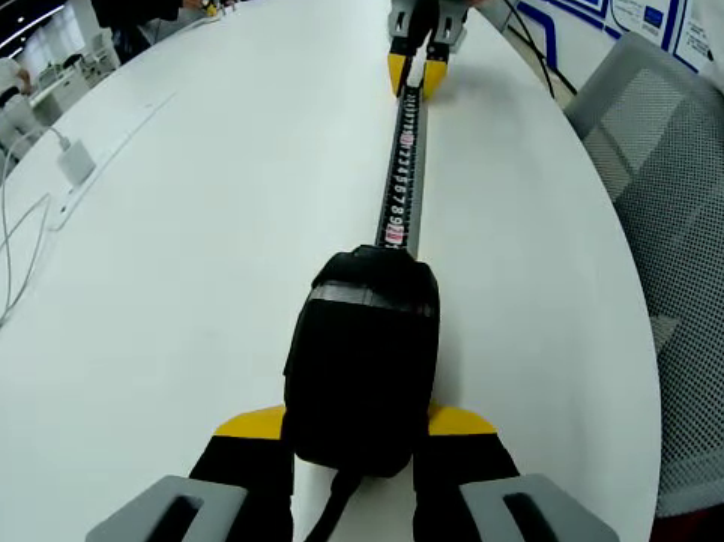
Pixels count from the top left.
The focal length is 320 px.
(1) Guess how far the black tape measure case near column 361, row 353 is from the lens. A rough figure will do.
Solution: 0.08 m
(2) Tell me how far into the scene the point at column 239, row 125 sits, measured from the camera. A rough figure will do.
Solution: 0.31 m
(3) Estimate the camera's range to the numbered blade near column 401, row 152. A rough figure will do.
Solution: 0.25 m
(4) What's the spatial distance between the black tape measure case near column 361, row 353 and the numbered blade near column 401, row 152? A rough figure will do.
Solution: 0.21 m
